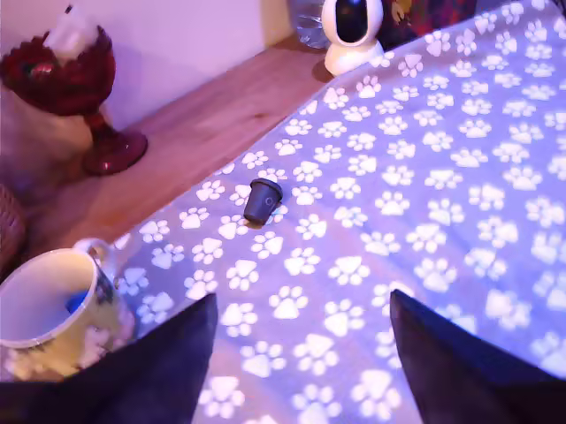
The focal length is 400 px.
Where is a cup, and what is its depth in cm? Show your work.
Location: (266, 194)
Edge pixels: (258, 223), (268, 180)
Apparent size = √((268 - 258)² + (223 - 180)²) = 44 px
Physical size ≈ 4.4 cm
Distance = focal length × physical size / apparent size = 400 × 4.4 / 44 = 40.0 cm
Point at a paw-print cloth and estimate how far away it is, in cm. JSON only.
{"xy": [419, 171], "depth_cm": 41.4}
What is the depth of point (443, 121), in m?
0.46
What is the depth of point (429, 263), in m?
0.34
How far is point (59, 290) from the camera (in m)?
0.34
